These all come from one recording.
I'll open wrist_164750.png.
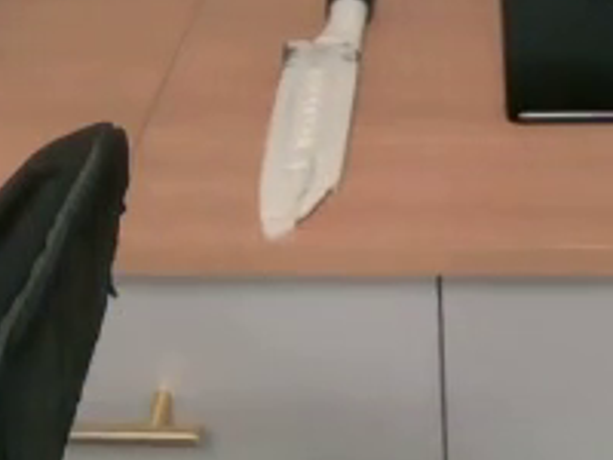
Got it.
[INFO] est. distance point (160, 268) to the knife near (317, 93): 12.7 centimetres
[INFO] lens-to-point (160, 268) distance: 47.5 centimetres
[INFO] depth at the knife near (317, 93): 53.0 centimetres
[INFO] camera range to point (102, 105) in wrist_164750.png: 56.8 centimetres
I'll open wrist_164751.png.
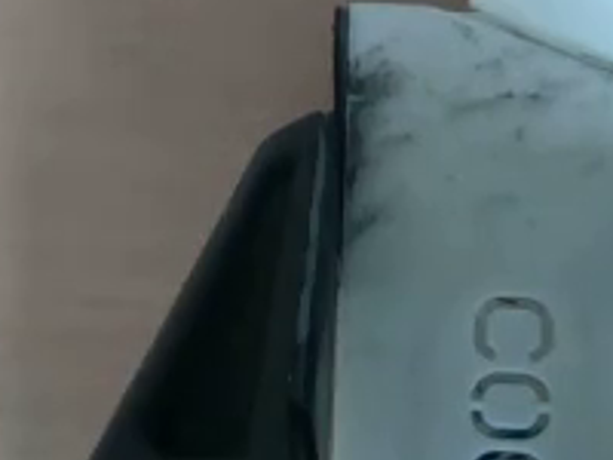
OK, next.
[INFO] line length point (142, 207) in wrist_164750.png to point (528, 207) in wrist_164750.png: 18.4 centimetres
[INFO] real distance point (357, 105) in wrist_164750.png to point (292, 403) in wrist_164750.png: 16.5 centimetres
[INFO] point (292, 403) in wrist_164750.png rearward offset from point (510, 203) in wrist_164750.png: 8.8 centimetres
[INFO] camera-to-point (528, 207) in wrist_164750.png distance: 46.7 centimetres
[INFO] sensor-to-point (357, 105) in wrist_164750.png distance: 54.1 centimetres
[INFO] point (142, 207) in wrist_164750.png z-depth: 49.6 centimetres
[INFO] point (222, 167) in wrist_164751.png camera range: 15.6 centimetres
